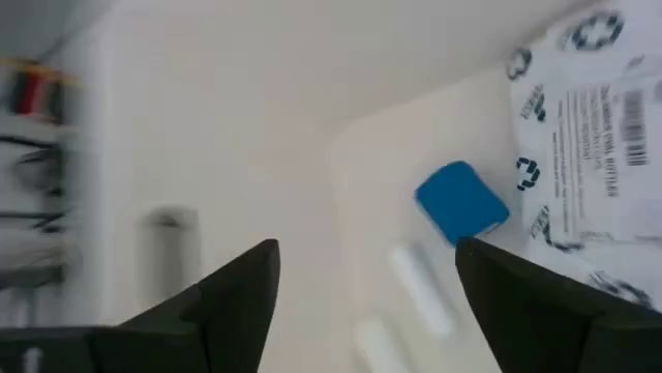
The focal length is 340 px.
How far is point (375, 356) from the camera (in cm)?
29.2
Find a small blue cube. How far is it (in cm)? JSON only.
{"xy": [465, 208], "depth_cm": 24.2}
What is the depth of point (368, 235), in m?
0.306
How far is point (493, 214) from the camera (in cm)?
23.3
